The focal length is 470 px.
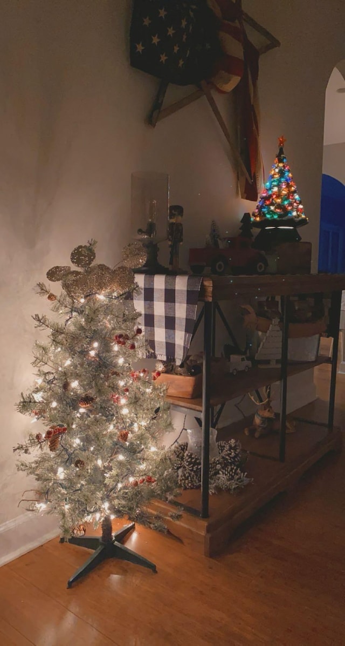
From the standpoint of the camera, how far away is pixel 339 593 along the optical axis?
1.59m

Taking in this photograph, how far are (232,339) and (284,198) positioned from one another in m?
0.85

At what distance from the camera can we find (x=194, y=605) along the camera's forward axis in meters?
1.51

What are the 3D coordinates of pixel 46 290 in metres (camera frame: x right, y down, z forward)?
(-0.43, -0.11, 1.60)

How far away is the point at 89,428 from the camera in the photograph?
1581mm

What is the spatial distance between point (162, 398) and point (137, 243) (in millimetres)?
597

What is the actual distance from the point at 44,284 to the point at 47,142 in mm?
523

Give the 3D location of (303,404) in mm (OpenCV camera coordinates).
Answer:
(961, 598, 3465)

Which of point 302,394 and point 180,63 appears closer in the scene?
point 180,63

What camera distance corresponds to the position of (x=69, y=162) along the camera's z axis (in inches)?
72.4

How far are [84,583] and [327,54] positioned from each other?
3686 millimetres

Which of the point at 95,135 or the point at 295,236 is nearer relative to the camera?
the point at 95,135

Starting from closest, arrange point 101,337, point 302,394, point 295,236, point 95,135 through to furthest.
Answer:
point 101,337
point 95,135
point 295,236
point 302,394

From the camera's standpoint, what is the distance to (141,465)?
1.72 meters

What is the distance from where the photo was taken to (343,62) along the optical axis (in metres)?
3.72

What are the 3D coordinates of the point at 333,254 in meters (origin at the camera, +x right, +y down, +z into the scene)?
(2.49, -1.06, 7.29)

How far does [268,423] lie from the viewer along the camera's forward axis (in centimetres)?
267

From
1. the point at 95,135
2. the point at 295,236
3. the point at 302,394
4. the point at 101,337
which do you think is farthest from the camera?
the point at 302,394

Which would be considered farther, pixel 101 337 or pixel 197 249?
pixel 197 249

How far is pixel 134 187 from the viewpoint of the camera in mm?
2020

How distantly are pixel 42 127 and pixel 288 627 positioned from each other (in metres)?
1.85

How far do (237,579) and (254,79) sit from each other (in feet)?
8.28

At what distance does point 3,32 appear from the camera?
1.57 metres
